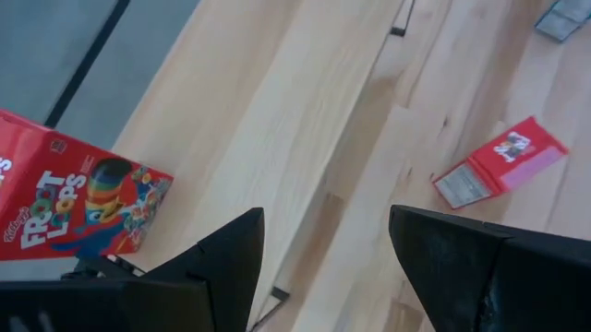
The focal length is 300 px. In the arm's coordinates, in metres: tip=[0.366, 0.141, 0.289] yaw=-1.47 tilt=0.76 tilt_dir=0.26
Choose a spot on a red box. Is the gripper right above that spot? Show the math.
Red box: pixel (83, 196)
Going straight down, the gripper lands at: (344, 273)
Offset right in the picture ~ -0.153 m
Offset up in the picture ~ 0.033 m
Picture right, in the arm's axes = (cos(yaw), sin(yaw)) = (cos(-1.47), sin(-1.47)) = (0.101, -0.995)
Picture up, in the arm's axes = (-sin(yaw), cos(yaw)) = (0.995, 0.101)
Move = offset right * picture right + offset up * picture up = -0.153 * (0.101, -0.995) + 0.033 * (0.995, 0.101) = (0.017, 0.156) m
Target = tip + move = (0.366, 0.141) + (0.017, 0.156) = (0.383, 0.297) m
Length of the move = sqrt(0.017**2 + 0.156**2) = 0.157 m
Lined up (within 0.02 m)? 0.157 >= 0.02, so no
